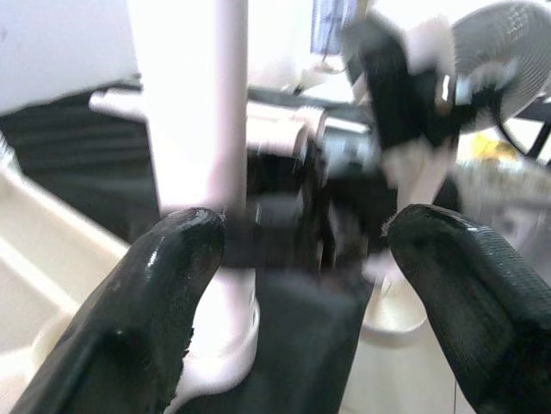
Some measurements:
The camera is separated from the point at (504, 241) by 7.2 cm.
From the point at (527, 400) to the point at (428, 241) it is 3.5 cm.
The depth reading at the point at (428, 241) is 8.2 cm.
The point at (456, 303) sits 7.0 cm from the camera.
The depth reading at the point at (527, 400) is 5.9 cm.
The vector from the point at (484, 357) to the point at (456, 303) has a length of 1.1 cm.
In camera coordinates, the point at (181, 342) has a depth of 7.1 cm.
